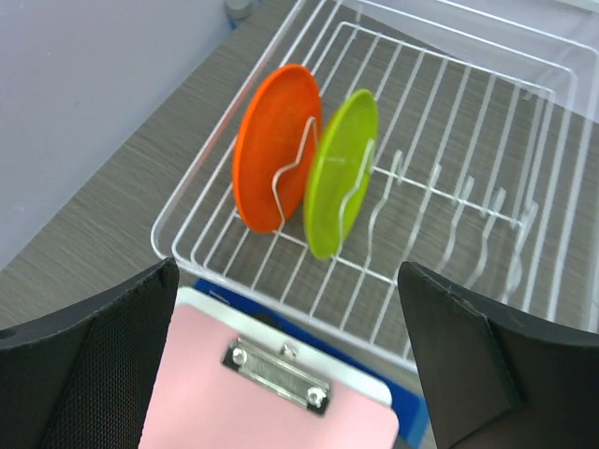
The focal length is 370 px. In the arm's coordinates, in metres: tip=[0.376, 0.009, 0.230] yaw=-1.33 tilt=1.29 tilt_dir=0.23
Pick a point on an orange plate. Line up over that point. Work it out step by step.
Orange plate: at (285, 100)
Spot straight below the gripper: (287, 334)
Offset right in the picture ≈ -0.003 m
Offset up in the picture ≈ 0.184 m
Picture right, in the arm's axes = (cos(yaw), sin(yaw)) = (cos(-1.33), sin(-1.33)) = (0.238, -0.971)
Picture up, in the arm's axes = (-sin(yaw), cos(yaw)) = (0.971, 0.238)
Move = offset right · picture right + offset up · picture up = -0.003 · (0.238, -0.971) + 0.184 · (0.971, 0.238) = (0.178, 0.047) m
New position = tip + move = (0.376, 0.009) + (0.178, 0.047) = (0.554, 0.056) m
Distance to move = √(0.178² + 0.047²) = 0.184 m
Lined up to begin with (within 0.02 m)? 0.184 ≥ 0.02, so no
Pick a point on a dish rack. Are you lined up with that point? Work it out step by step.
Dish rack: at (477, 196)
Spot straight below the gripper: (287, 334)
Offset right in the picture ≈ 0.208 m
Offset up in the picture ≈ 0.148 m
Picture right, in the arm's axes = (cos(yaw), sin(yaw)) = (cos(-1.33), sin(-1.33)) = (0.238, -0.971)
Picture up, in the arm's axes = (-sin(yaw), cos(yaw)) = (0.971, 0.238)
Move = offset right · picture right + offset up · picture up = 0.208 · (0.238, -0.971) + 0.148 · (0.971, 0.238) = (0.193, -0.167) m
New position = tip + move = (0.376, 0.009) + (0.193, -0.167) = (0.569, -0.158) m
Distance to move = √(0.193² + (-0.167)²) = 0.255 m
Lined up (within 0.02 m)? 0.255 ≥ 0.02, so no
